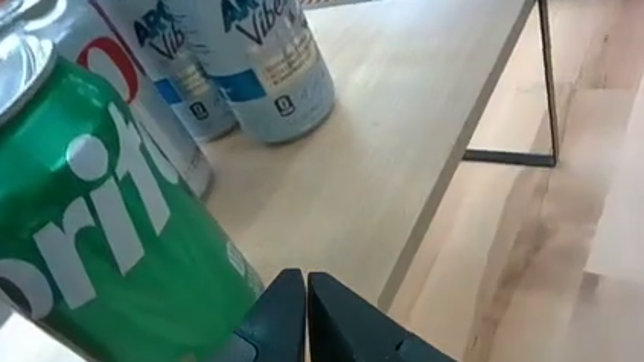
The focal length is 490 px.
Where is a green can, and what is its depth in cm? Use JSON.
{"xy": [47, 201], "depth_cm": 11.5}
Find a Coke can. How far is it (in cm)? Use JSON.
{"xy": [47, 11], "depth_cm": 19.4}
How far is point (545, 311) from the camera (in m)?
0.291
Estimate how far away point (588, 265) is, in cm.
29.8
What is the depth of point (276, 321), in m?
0.078
